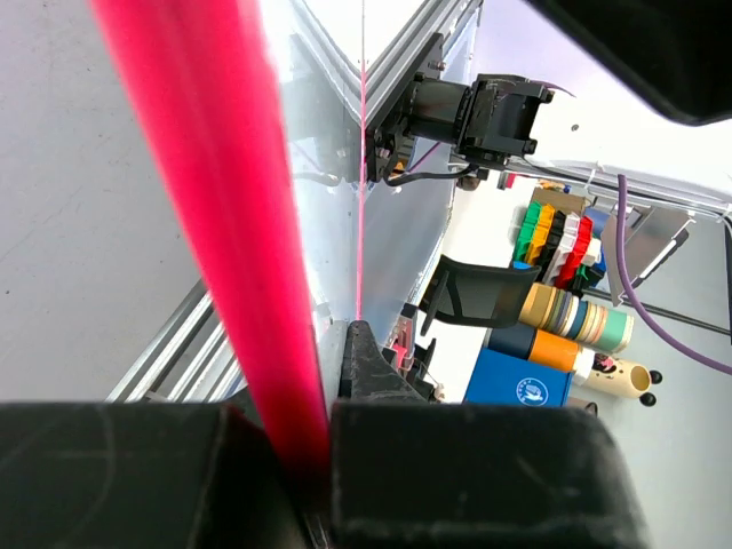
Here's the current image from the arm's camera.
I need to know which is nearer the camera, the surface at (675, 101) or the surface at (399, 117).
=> The surface at (675, 101).
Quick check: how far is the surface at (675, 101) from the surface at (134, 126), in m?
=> 0.188 m.
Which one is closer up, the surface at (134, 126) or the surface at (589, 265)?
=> The surface at (134, 126).
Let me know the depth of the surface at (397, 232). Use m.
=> 0.659 m.
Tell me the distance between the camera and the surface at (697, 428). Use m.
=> 2.424 m.
